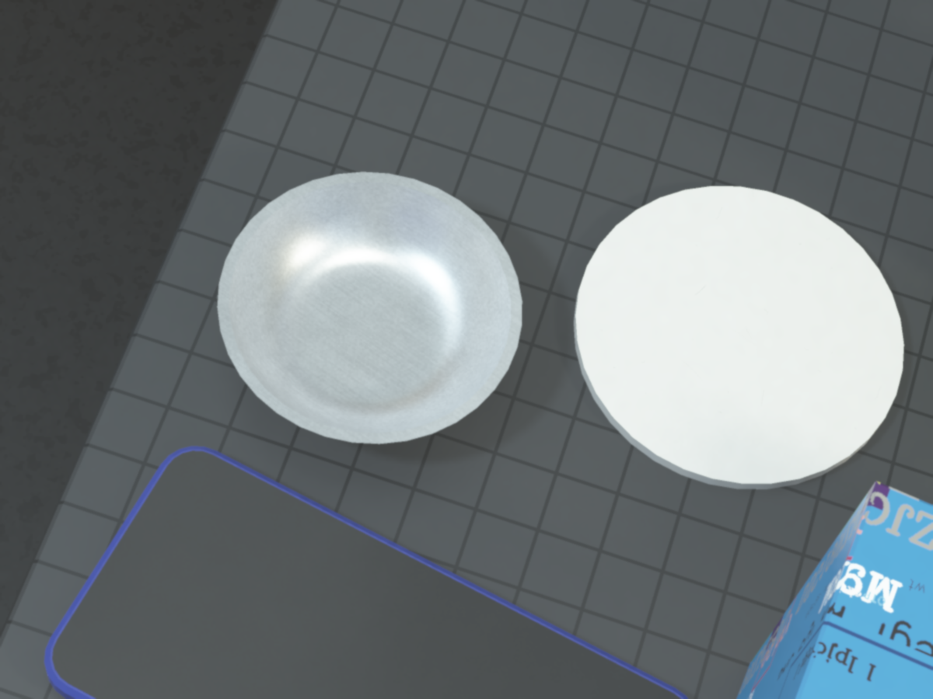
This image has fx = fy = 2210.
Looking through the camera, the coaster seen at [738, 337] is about 0.612 m away.
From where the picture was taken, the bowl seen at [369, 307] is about 0.605 m away.
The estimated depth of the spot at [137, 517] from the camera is 0.567 m.
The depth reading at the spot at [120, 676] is 0.549 m.
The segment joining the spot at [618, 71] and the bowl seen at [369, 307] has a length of 0.111 m.
